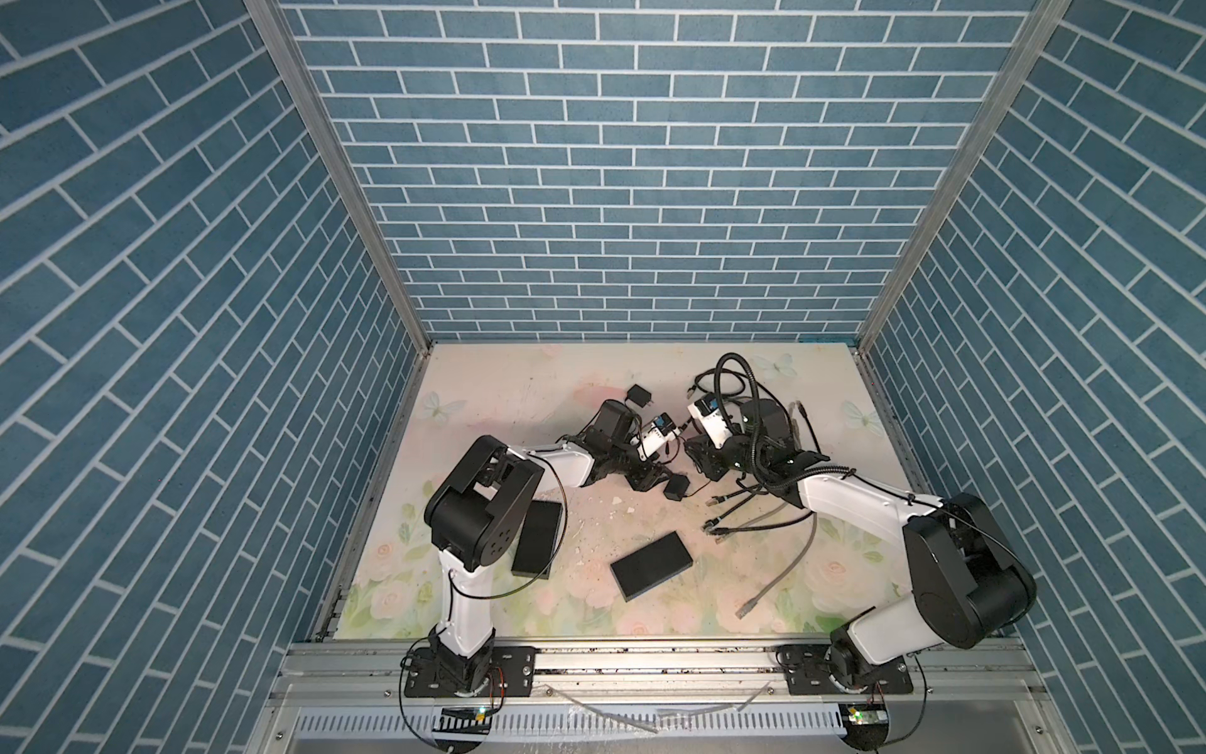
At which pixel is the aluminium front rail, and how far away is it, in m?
(671, 672), 0.761 m
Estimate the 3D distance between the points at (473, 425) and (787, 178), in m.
0.86
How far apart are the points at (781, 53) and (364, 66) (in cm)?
70.3
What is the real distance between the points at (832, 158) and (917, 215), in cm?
25.7
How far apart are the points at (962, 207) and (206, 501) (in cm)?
137.3
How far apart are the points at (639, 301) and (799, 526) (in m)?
0.64
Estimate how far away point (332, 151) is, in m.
0.86
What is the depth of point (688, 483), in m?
0.96
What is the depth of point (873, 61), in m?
0.78
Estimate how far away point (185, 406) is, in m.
0.59
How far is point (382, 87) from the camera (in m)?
0.80
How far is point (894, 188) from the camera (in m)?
0.96
